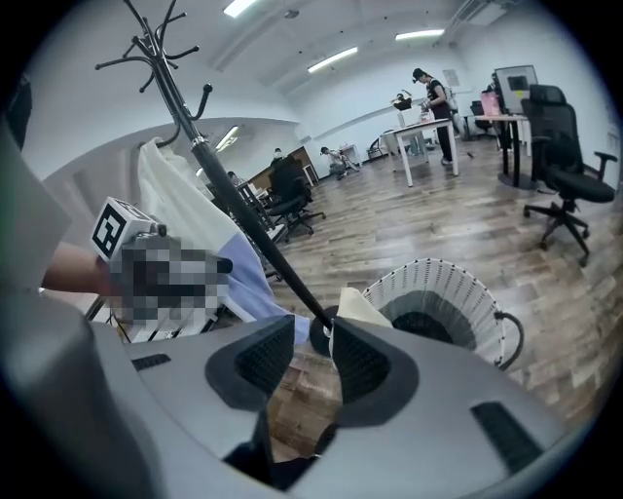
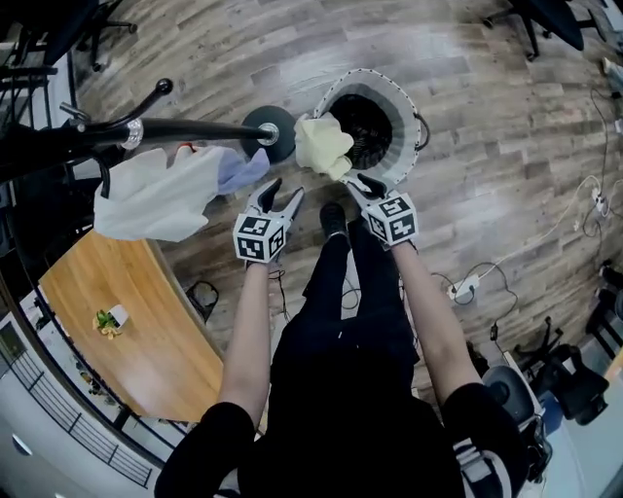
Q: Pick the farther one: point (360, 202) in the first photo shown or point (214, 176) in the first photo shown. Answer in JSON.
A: {"answer": "point (360, 202) in the first photo shown"}
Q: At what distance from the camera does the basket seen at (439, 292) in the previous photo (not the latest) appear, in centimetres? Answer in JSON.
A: {"answer_cm": 39.2}
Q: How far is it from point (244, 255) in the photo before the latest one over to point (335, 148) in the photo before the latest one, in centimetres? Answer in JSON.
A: {"answer_cm": 523.3}
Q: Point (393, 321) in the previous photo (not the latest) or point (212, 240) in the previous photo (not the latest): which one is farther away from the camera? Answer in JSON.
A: {"answer": "point (393, 321) in the previous photo (not the latest)"}
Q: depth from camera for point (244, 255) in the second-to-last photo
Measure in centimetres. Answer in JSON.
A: {"answer_cm": 37.2}
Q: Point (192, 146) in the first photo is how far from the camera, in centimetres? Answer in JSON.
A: {"answer_cm": 27.0}
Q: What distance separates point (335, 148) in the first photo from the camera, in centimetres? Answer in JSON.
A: {"answer_cm": 433.7}
